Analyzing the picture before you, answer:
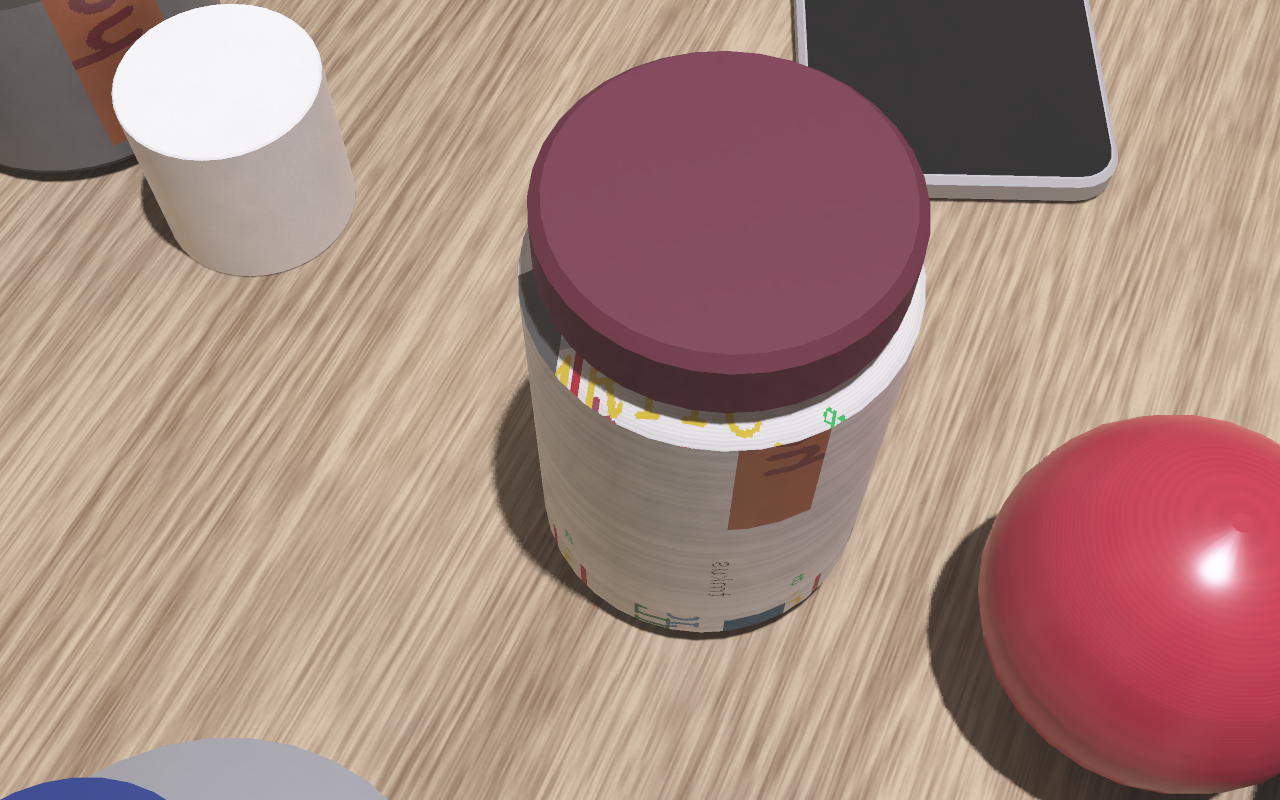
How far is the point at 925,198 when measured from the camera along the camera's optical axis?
0.20m

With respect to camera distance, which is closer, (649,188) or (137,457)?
(649,188)

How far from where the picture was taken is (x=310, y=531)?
0.948 ft

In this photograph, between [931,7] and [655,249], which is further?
[931,7]

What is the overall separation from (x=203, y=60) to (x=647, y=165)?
0.14m

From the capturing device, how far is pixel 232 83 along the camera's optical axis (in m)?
0.29

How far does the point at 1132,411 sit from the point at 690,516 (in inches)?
5.05

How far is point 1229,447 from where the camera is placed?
0.751ft

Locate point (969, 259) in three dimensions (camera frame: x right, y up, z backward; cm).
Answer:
(7.7, 3.3, -32.4)

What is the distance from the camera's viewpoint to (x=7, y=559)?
28.6 cm

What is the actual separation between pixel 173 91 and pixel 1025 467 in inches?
7.83

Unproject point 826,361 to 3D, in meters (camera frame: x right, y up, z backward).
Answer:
(0.026, 0.005, -0.194)

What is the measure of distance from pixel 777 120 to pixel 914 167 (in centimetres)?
2.2

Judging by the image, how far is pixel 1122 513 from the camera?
22.4cm

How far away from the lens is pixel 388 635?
0.28 meters

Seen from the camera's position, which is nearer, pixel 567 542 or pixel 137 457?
pixel 567 542

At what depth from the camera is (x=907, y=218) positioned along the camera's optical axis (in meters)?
0.20
